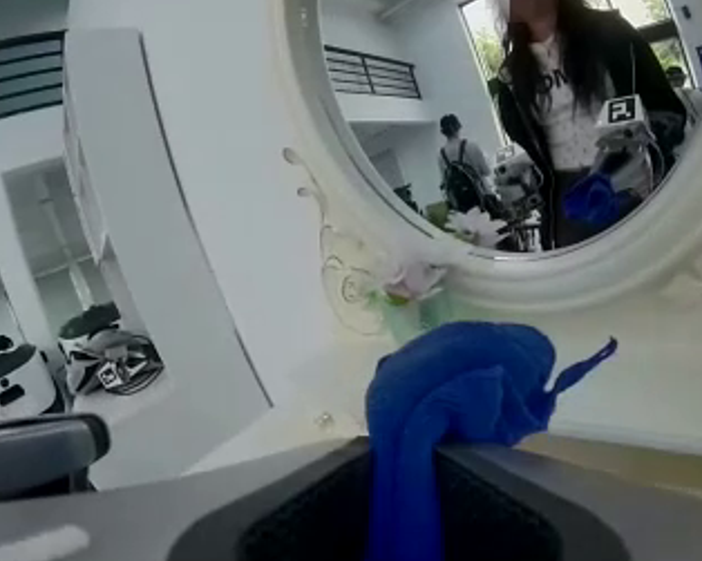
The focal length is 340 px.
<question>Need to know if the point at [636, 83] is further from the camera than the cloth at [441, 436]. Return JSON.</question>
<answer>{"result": true}</answer>
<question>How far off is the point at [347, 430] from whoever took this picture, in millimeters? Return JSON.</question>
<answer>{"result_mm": 437}</answer>
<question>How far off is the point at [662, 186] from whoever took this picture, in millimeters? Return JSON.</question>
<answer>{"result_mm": 202}</answer>
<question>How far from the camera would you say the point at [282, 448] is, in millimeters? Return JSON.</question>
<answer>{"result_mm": 501}</answer>
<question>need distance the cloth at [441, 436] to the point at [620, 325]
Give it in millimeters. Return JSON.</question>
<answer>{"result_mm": 279}</answer>
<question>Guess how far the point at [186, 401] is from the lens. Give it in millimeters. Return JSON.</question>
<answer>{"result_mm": 990}</answer>
